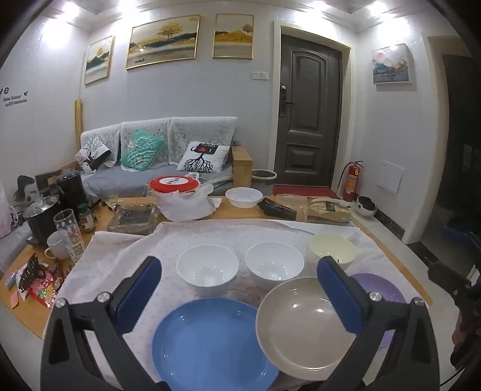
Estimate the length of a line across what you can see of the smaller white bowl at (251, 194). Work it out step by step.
Physical size ≈ 13.7 cm
Edge pixels: (227, 197), (262, 197)
Apparent size = 262 − 227 = 35 px
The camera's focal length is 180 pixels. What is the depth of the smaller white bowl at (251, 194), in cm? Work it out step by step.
Depth = focal length × physical size ÷ apparent size = 180 × 13.7 ÷ 35 = 70.5 cm
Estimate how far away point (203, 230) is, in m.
0.535
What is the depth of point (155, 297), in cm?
30.3
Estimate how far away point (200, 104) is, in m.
1.598
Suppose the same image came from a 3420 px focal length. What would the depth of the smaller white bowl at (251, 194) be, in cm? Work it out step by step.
Depth = focal length × physical size ÷ apparent size = 3420 × 13.7 ÷ 35 = 1338.7 cm
